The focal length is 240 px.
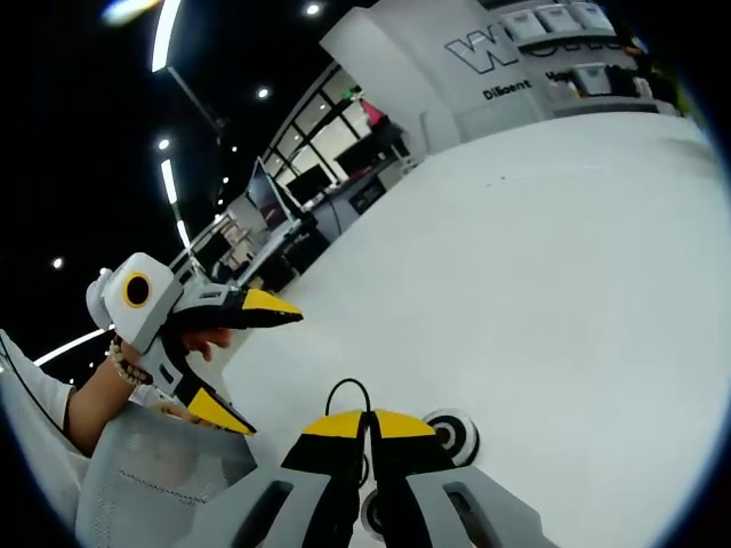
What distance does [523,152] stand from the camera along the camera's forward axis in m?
0.430

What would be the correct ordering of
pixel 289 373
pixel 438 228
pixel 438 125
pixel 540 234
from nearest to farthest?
pixel 540 234
pixel 289 373
pixel 438 228
pixel 438 125

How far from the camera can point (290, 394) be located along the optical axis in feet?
0.897

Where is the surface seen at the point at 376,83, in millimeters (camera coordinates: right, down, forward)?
(78, -1993, 1687)

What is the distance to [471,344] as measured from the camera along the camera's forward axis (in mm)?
184

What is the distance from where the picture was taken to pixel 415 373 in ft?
0.644

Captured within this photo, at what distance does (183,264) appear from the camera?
11.789 feet

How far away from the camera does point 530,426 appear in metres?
0.106

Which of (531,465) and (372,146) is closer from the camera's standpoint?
(531,465)

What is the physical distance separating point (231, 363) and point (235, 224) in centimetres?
420.0

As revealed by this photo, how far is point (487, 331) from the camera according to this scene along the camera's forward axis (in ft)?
0.601

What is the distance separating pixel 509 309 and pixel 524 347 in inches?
1.67

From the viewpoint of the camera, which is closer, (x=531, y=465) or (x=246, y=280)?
(x=531, y=465)

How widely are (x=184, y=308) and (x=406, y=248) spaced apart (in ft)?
1.082

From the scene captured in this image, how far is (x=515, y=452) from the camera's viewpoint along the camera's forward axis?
0.327 ft

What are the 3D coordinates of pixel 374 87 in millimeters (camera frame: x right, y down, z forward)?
(56, -1977, 1725)

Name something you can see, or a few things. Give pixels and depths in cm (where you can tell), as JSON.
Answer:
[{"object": "ring", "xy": [346, 392]}, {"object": "wheel", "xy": [451, 434], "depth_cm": 11.9}]

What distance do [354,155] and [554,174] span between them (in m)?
2.825
